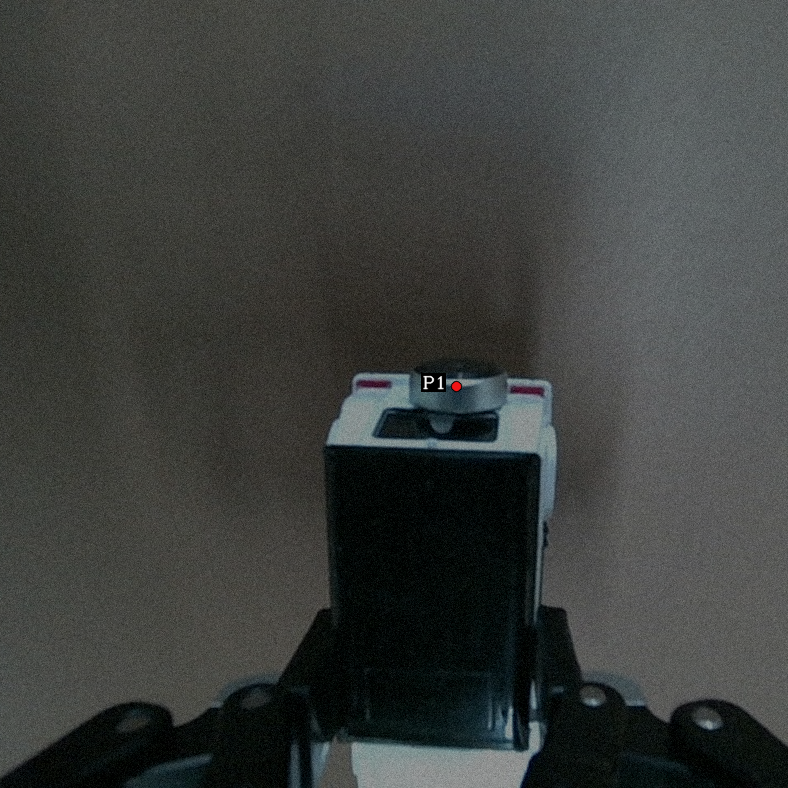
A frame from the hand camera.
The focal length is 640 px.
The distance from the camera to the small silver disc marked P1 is 5 inches.
